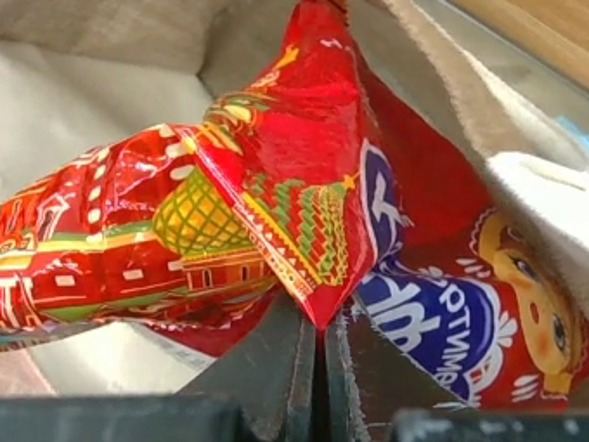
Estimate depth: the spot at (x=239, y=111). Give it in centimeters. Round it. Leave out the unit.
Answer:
13
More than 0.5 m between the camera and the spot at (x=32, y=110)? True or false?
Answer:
False
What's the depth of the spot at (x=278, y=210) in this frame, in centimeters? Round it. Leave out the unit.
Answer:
12
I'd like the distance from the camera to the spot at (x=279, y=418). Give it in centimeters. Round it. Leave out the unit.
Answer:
7
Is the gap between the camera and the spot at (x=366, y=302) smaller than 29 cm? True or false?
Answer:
True
